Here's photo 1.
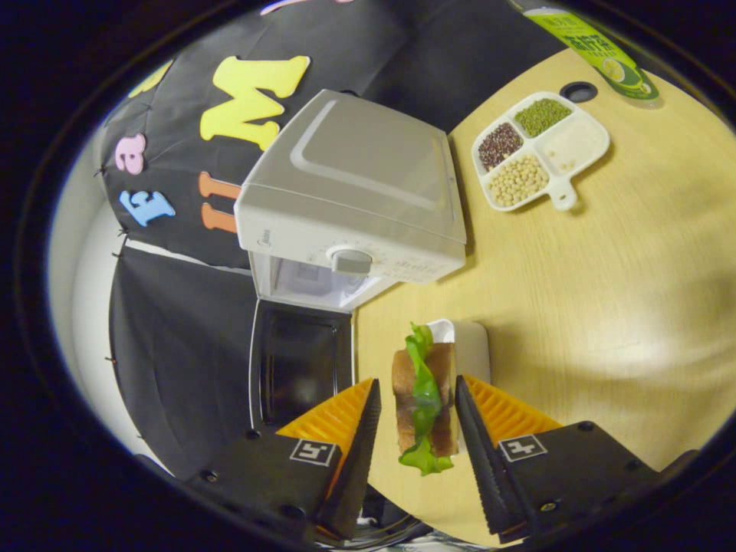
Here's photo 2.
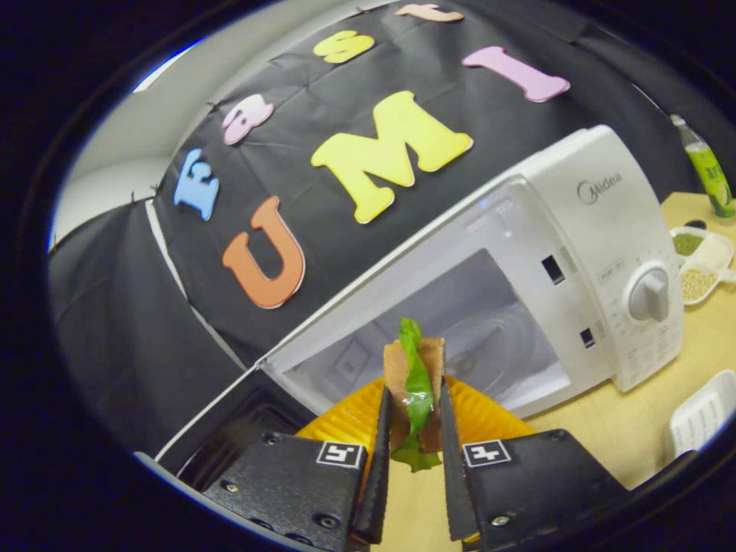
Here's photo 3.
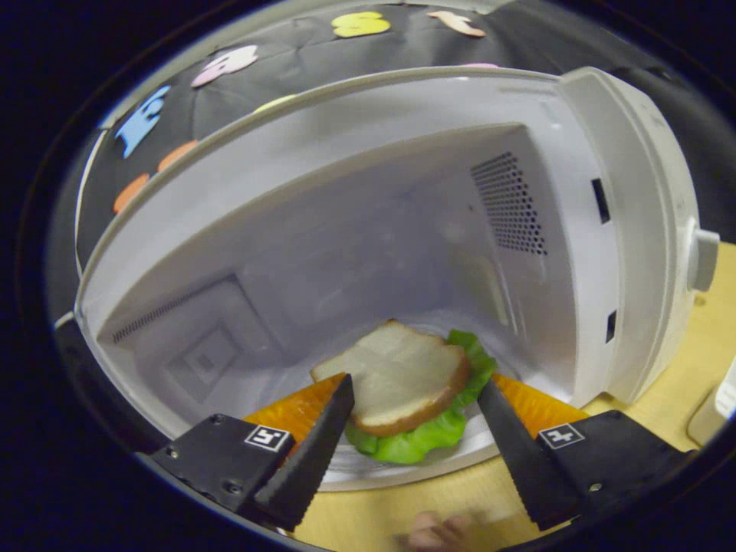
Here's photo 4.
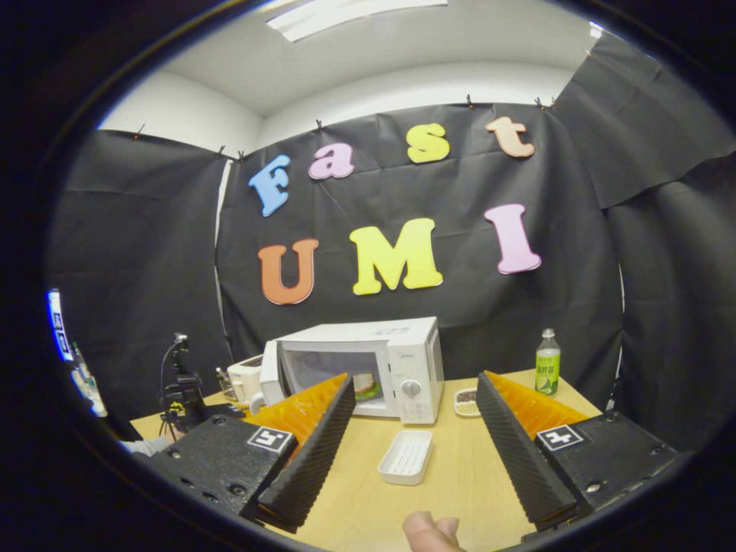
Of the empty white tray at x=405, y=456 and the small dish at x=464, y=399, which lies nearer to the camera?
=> Pretty sure it's the empty white tray.
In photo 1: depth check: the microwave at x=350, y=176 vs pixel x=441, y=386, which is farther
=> The microwave at x=350, y=176 is the farther one.
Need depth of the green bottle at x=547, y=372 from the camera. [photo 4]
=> Somewhere near 423 mm.
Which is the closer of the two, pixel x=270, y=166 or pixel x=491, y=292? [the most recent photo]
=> I'd say pixel x=491, y=292.
